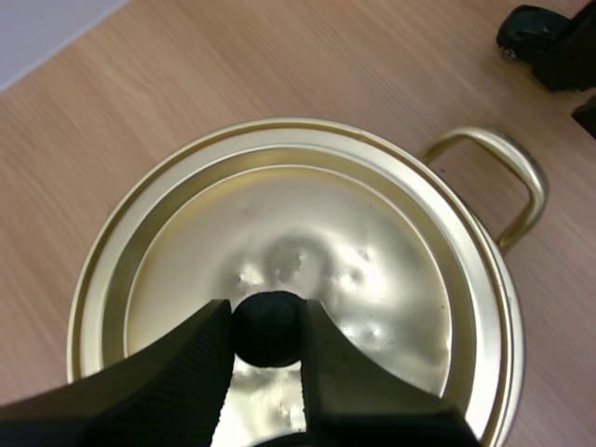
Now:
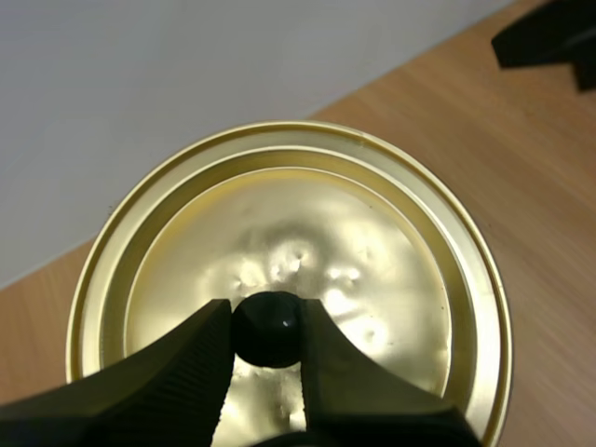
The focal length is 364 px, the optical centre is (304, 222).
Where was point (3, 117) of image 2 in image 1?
out of view
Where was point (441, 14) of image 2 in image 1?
out of view
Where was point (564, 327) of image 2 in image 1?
out of view
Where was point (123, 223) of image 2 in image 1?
moved
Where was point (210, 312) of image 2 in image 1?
on the gripper
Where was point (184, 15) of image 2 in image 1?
out of view
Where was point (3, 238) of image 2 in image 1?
out of view
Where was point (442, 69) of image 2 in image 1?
out of view
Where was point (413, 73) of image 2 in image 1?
out of view
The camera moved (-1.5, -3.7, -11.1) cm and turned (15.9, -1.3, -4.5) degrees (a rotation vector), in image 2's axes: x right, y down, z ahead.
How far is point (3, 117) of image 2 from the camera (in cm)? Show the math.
Same point in image 1: out of view, so can't triangulate
Estimated depth ≈ 26.9 cm
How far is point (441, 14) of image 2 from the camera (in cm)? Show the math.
Same point in image 1: out of view, so can't triangulate
Estimated depth ≈ 48.0 cm
